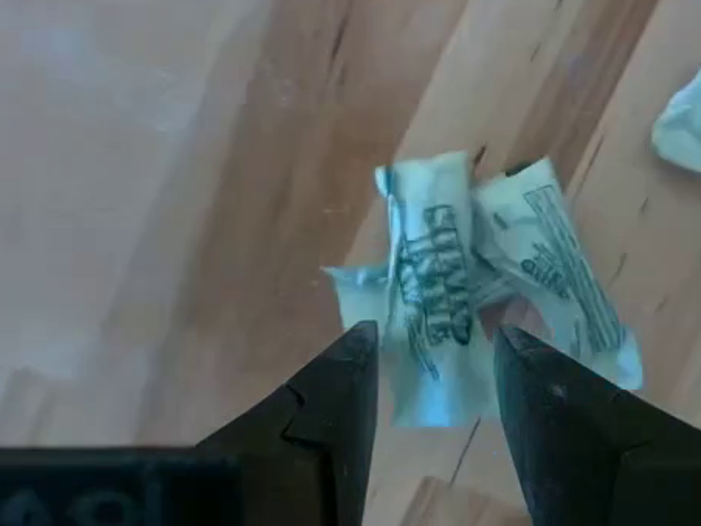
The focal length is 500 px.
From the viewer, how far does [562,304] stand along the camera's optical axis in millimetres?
111

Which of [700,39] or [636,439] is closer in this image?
[636,439]

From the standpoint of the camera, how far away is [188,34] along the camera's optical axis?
109 mm

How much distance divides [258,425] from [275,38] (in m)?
0.08

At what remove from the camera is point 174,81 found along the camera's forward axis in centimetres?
11.0

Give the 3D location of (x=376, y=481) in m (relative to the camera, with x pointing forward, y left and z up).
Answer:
(0.130, -0.007, -0.057)

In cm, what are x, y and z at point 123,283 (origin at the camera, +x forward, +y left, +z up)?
(11.5, 5.0, -0.4)

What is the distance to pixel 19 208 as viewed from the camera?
110mm

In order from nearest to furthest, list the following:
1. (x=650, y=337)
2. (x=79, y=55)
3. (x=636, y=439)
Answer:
(x=636, y=439), (x=79, y=55), (x=650, y=337)

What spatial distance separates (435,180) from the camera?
0.359 feet

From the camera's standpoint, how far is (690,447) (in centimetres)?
5.6

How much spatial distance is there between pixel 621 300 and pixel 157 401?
121 mm

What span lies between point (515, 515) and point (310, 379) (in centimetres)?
9.4

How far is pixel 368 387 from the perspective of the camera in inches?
3.40

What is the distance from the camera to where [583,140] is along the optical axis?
12.3cm

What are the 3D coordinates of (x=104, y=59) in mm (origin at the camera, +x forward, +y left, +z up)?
(108, 50, 42)

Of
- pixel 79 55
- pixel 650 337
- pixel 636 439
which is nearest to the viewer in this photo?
pixel 636 439

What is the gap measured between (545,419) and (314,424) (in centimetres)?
3.9

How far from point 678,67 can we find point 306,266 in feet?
0.36

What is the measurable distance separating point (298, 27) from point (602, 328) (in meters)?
0.10

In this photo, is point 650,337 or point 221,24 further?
point 650,337

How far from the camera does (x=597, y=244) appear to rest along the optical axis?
5.02 inches
